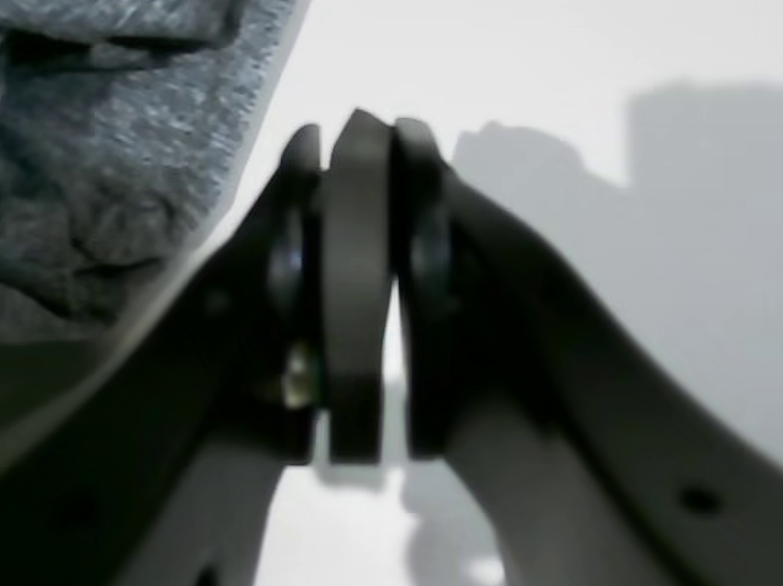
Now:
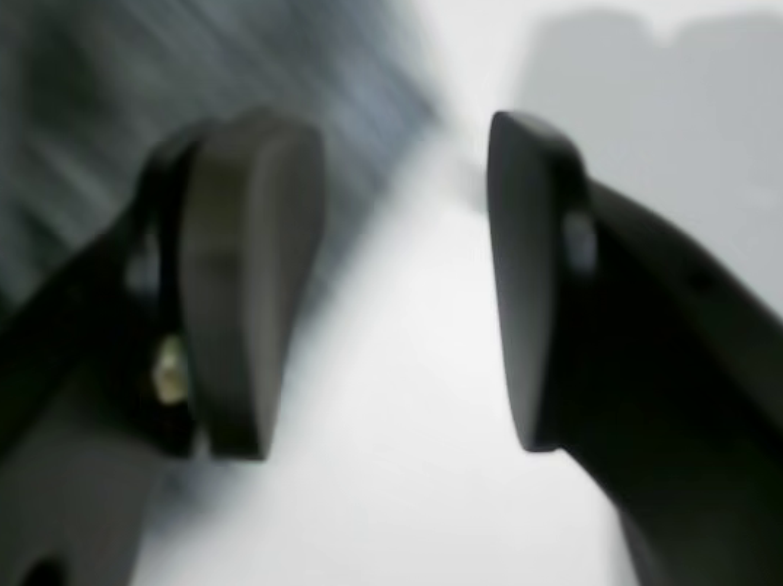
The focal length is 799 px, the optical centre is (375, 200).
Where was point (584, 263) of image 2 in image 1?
on the gripper
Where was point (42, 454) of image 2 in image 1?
on the gripper
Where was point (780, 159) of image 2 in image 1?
out of view
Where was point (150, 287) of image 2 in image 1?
on the gripper
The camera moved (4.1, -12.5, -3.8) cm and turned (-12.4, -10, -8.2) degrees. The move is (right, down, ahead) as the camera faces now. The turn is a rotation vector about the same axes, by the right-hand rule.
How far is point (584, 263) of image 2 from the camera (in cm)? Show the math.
In image 1: it moves with the camera, so can't triangulate
Depth by eye ≈ 8.3 cm
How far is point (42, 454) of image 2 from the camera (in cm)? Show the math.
In image 1: it moves with the camera, so can't triangulate
Depth by eye ≈ 6.6 cm
